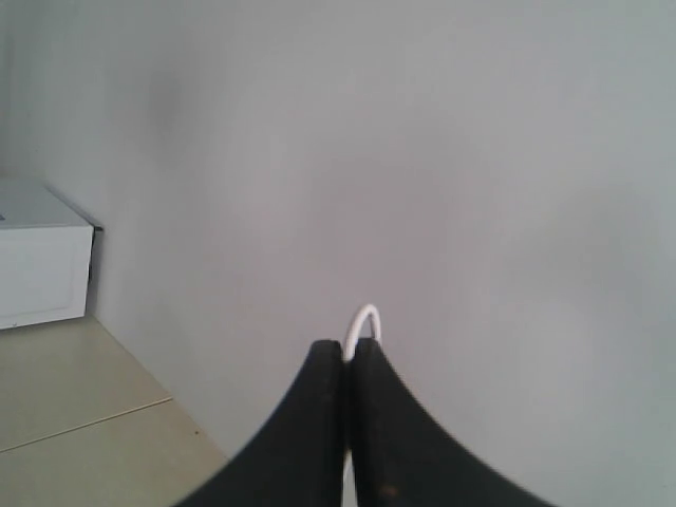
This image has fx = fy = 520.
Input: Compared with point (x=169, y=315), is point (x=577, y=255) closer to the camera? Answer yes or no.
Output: Yes
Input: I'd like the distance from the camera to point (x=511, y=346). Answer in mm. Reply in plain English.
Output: Depth: 563 mm.
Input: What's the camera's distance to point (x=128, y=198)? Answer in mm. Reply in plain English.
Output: About 1162 mm from the camera.
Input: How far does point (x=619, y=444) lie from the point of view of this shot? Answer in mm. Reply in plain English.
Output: It's 498 mm away.
